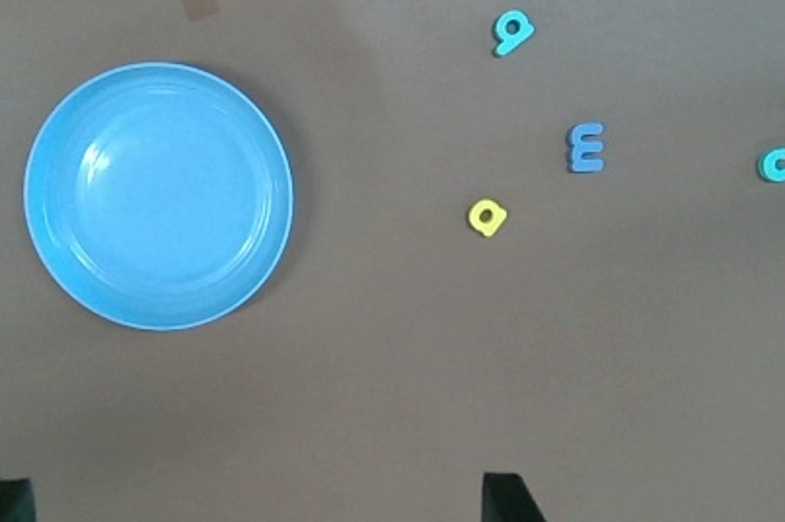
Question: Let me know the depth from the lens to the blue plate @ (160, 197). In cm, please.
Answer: 57.4

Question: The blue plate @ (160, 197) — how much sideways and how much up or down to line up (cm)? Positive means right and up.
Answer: (-10.4, +3.2)

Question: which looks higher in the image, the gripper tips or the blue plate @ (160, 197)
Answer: the blue plate @ (160, 197)

